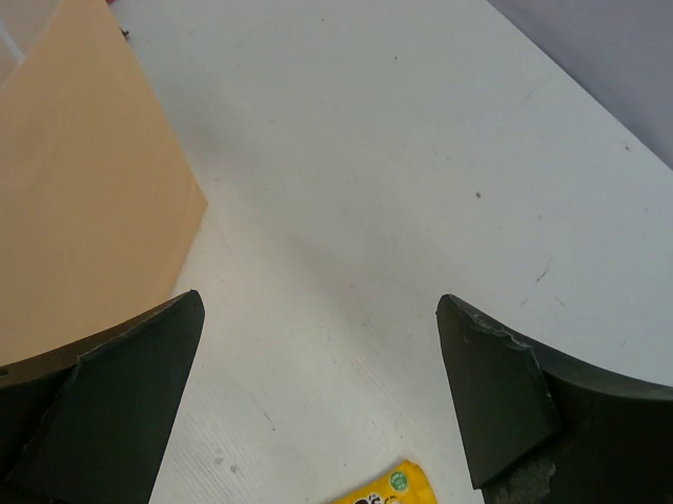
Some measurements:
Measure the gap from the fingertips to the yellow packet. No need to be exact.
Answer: About 284 mm.
